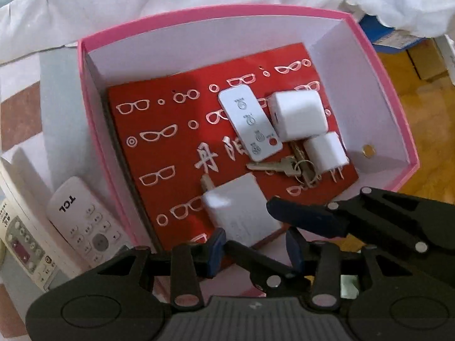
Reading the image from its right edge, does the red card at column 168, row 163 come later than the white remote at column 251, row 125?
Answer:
yes
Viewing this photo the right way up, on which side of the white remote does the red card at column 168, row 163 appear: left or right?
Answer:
left
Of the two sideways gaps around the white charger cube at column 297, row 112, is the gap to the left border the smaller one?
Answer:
no
